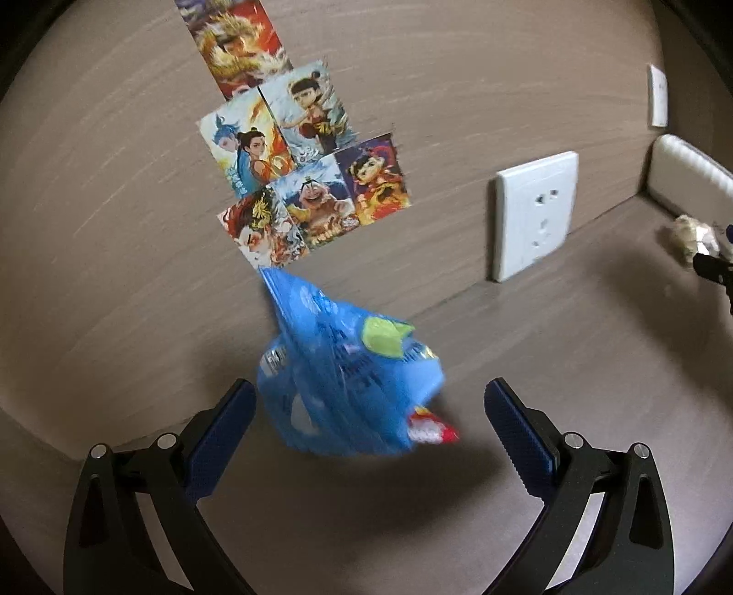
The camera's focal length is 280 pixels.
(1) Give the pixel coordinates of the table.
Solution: x=573, y=375
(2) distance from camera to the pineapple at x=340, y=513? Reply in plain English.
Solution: I can't find the pineapple in this picture.
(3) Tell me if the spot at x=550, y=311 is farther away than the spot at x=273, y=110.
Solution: Yep.
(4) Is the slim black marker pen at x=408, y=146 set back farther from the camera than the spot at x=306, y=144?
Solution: I can't tell, because I don't see any slim black marker pen.
